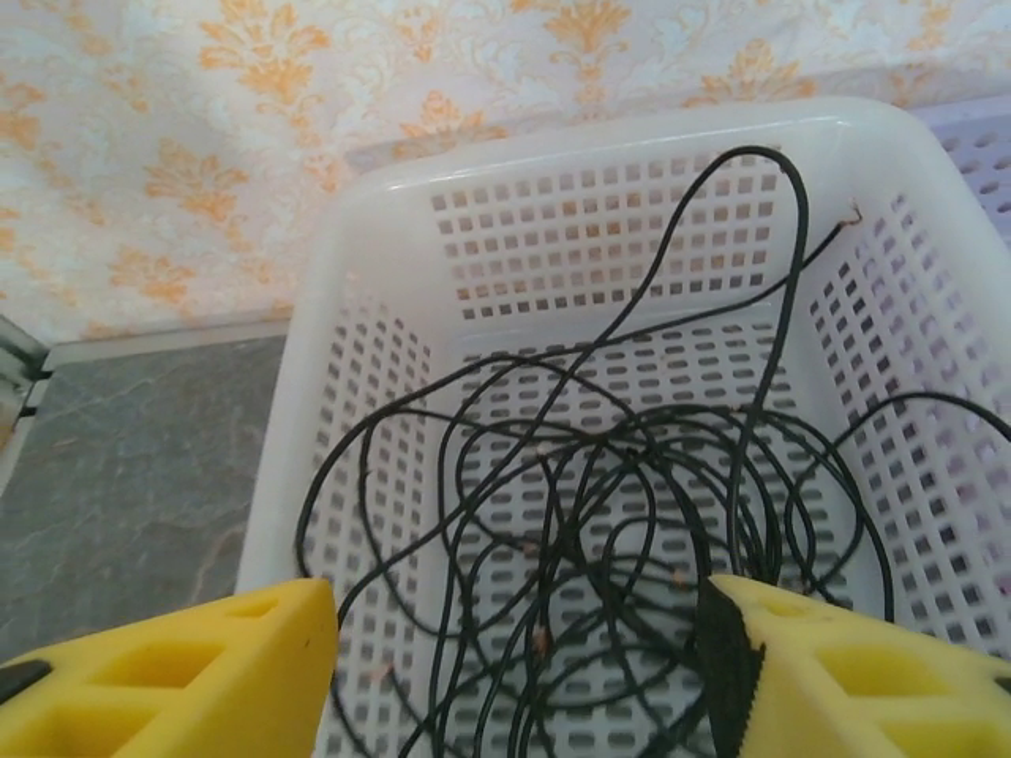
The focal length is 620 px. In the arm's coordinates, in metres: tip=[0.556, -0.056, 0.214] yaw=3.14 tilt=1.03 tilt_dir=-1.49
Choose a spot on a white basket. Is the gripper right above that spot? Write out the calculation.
White basket: pixel (465, 253)
Going straight down, the gripper lands at: (573, 715)
Offset right in the picture ≈ -0.039 m
Offset up in the picture ≈ 0.209 m
Picture right, in the arm's axes = (cos(yaw), sin(yaw)) = (cos(3.14), sin(3.14)) = (-1.000, 0.002)
Picture up, in the arm's axes = (-sin(yaw), cos(yaw)) = (-0.002, -1.000)
Move = offset right × picture right + offset up × picture up = -0.039 × (-1.000, 0.002) + 0.209 × (-0.002, -1.000) = (0.039, -0.209) m
Goal = tip + move = (0.556, -0.056) + (0.039, -0.209) = (0.595, -0.265) m
Distance to move = √(0.039² + (-0.209)²) = 0.213 m
Lined up (within 0.02 m)? 0.213 ≥ 0.02, so no
